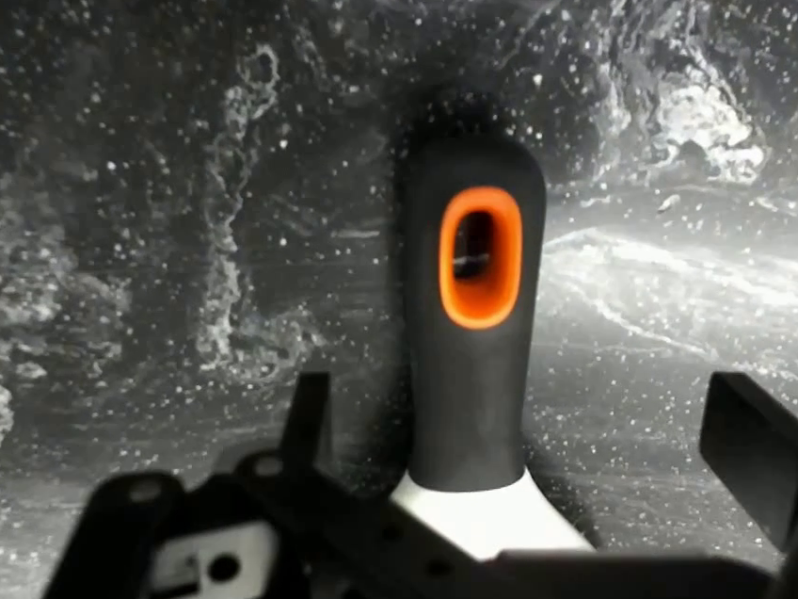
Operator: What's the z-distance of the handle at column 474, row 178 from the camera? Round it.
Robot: The handle at column 474, row 178 sits about 17 centimetres away.
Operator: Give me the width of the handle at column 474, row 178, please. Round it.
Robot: About 3 centimetres, judging by the image.
